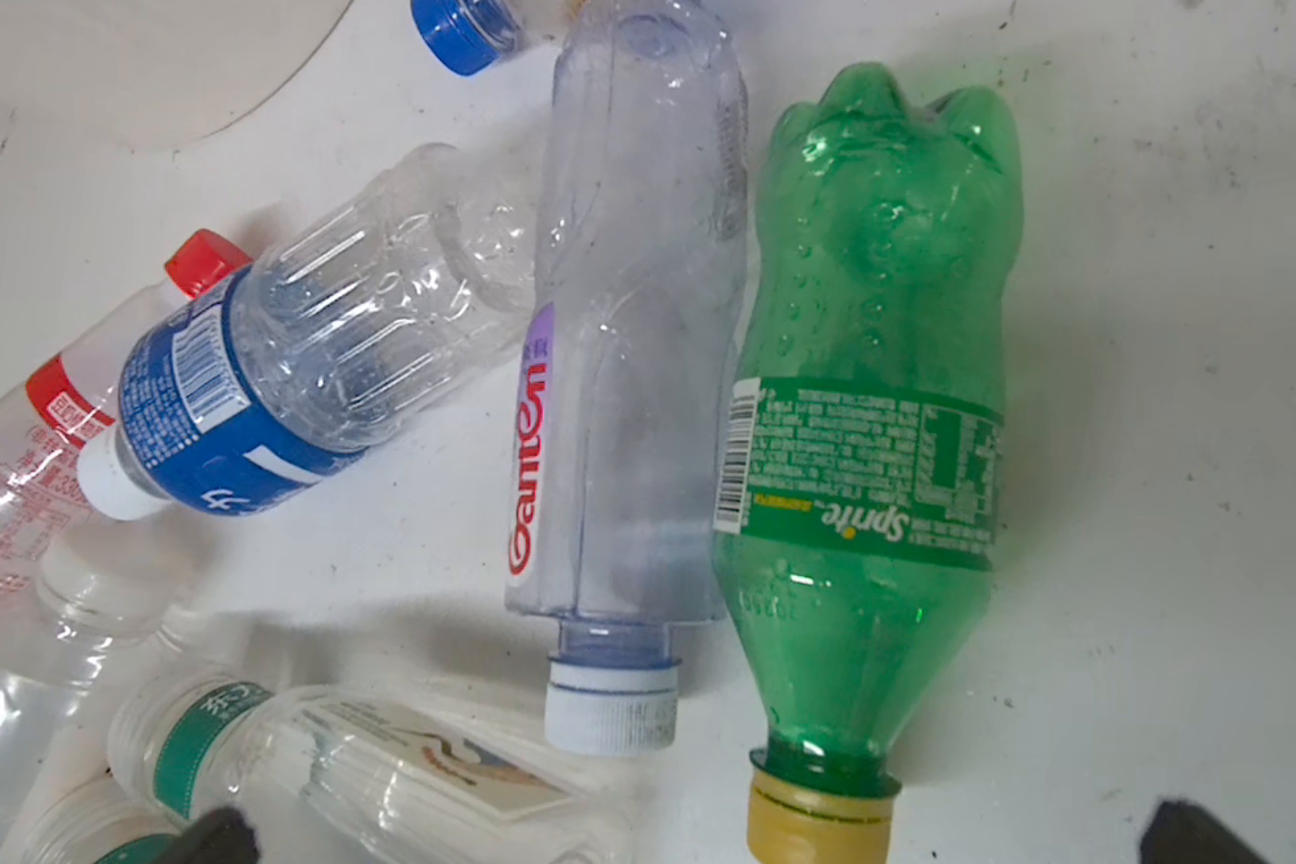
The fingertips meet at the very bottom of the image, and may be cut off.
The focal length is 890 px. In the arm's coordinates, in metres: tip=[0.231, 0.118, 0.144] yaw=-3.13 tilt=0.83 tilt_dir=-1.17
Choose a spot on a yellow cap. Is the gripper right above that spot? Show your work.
Yellow cap: pixel (817, 834)
Going straight down, the gripper lands at: (878, 750)
Error right in the image ~ -0.013 m
Error up in the image ~ -0.015 m
Image right, in the arm's axes = (cos(yaw), sin(yaw)) = (cos(-3.13), sin(-3.13)) = (-1.000, -0.012)
Image up, in the arm's axes = (-sin(yaw), cos(yaw)) = (0.012, -1.000)
Move = error right * image right + error up * image up = -0.013 * (-1.000, -0.012) + (-0.015) * (0.012, -1.000) = (0.013, 0.015) m
New position = tip + move = (0.231, 0.118) + (0.013, 0.015) = (0.244, 0.133) m
Distance to move = sqrt(0.013**2 + 0.015**2) = 0.01985 m
Lined up (within 0.02 m)? 0.01985 < 0.02, so yes
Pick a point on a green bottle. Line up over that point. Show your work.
Green bottle: pixel (869, 394)
Going straight down, the gripper lands at: (878, 750)
Error right in the image ~ 0.007 m
Error up in the image ~ 0.064 m
Image right, in the arm's axes = (cos(yaw), sin(yaw)) = (cos(-3.13), sin(-3.13)) = (-1.000, -0.012)
Image up, in the arm's axes = (-sin(yaw), cos(yaw)) = (0.012, -1.000)
Move = error right * image right + error up * image up = 0.007 * (-1.000, -0.012) + 0.064 * (0.012, -1.000) = (-0.006, -0.064) m
New position = tip + move = (0.231, 0.118) + (-0.006, -0.064) = (0.225, 0.054) m
Distance to move = sqrt((-0.006)**2 + (-0.064)**2) = 0.064 m
Lined up already (within 0.02 m)? 0.064 >= 0.02, so no
